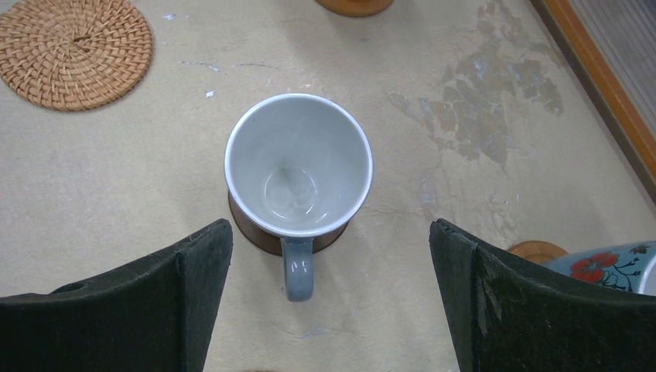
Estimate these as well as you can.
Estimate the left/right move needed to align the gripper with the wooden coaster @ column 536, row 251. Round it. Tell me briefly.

Estimate: 6 in to the right.

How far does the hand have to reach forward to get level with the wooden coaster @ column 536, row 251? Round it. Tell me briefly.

2 in in the pointing direction.

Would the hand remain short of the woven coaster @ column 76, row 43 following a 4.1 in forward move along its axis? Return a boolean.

True

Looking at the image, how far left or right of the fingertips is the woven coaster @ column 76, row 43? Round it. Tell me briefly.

7 in to the left, more or less.

